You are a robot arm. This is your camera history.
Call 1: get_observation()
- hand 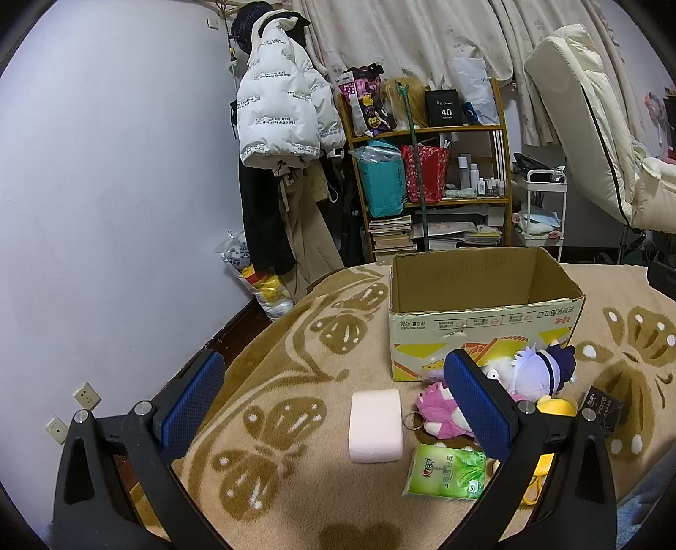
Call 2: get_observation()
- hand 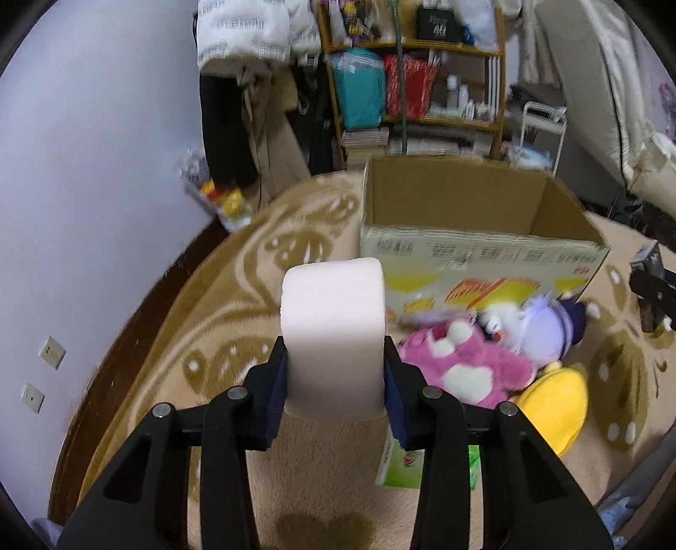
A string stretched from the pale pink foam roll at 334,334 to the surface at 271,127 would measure 101.6 cm.
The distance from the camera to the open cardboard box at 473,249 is 16.7 cm.
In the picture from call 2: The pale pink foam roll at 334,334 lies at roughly 10.3 cm from the camera.
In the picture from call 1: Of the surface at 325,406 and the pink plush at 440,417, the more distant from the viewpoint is the surface at 325,406.
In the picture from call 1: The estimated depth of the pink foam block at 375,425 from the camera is 21.5 cm.
